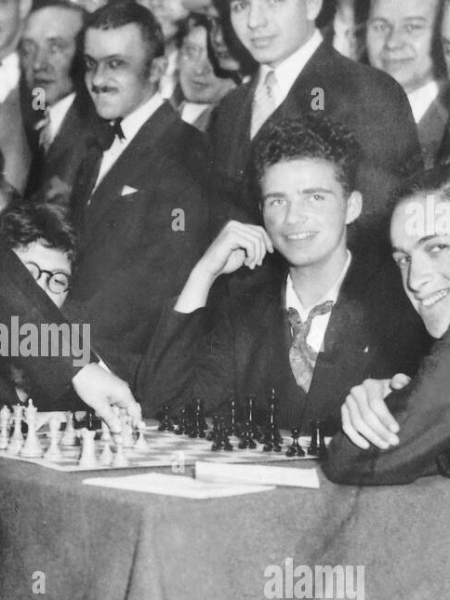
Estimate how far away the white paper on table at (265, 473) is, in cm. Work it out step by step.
Edges: (194, 471), (319, 476)
True size ~ 22.3 cm
Size in the image = sqrt((319 - 194)**2 + (476 - 471)**2) = 125 px
Focal length ~ 1470 px
Depth = focal length * true size / size in the image = 1470 * 22.3 / 125 = 262.2 cm
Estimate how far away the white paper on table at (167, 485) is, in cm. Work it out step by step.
Edges: (84, 482), (273, 488)
True size ~ 32.7 cm
Size in the image = sqrt((273 - 84)**2 + (488 - 482)**2) = 189 px
Depth = focal length * true size / size in the image = 1470 * 32.7 / 189 = 254.3 cm
